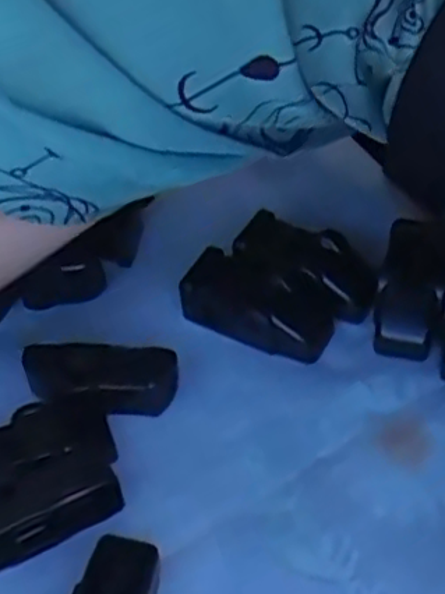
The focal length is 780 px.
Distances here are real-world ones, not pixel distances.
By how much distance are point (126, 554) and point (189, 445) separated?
0.052 m

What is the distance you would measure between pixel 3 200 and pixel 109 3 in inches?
2.16

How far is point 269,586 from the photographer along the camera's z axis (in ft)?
0.669

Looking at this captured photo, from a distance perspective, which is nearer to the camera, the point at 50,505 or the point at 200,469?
the point at 50,505

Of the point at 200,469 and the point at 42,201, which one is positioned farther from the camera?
the point at 200,469

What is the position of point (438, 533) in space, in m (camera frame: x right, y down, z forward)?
(0.059, 0.065, 0.210)

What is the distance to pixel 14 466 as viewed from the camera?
0.708 feet

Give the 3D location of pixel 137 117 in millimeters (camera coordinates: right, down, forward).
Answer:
(-18, -39, 171)

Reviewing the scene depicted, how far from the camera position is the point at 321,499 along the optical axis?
21.9 cm

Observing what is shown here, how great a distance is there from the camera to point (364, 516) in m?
0.215

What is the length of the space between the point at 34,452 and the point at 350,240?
12.5 centimetres

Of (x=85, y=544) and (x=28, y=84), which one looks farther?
(x=85, y=544)

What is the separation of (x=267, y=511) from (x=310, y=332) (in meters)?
0.063

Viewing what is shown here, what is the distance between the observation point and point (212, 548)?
21.4cm

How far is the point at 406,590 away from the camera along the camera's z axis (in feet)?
0.653

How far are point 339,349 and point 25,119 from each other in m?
0.136

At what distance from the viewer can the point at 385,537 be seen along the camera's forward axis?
0.210m

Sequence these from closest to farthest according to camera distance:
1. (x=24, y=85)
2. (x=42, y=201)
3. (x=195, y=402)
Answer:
(x=24, y=85) < (x=42, y=201) < (x=195, y=402)

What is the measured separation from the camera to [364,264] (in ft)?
0.872

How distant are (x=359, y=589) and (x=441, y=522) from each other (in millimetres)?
31

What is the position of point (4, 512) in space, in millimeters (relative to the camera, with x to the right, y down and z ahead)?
(-57, 57, 206)

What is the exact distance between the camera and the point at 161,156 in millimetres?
184

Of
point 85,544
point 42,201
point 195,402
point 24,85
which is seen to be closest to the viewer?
point 24,85
